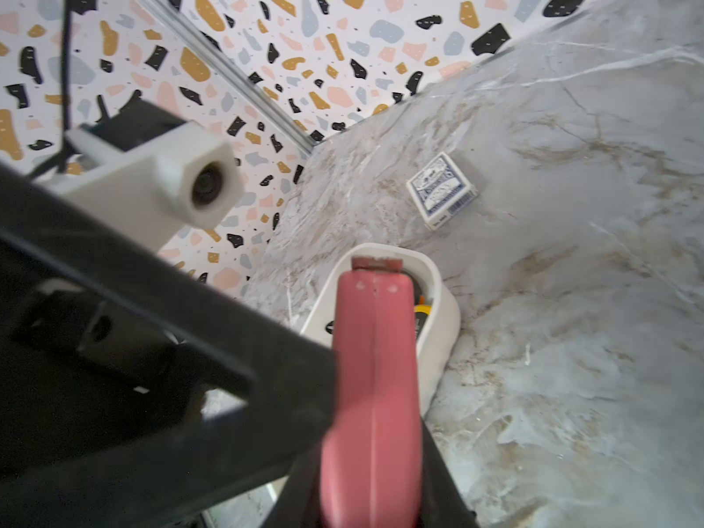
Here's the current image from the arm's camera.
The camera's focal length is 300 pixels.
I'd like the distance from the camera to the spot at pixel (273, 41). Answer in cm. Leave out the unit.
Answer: 61.7
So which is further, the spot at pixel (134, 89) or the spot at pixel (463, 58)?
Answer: spot at pixel (134, 89)
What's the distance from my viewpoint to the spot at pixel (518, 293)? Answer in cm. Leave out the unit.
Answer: 25.7
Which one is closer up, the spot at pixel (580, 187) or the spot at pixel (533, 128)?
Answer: spot at pixel (580, 187)
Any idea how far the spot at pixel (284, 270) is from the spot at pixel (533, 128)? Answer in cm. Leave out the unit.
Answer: 47.5
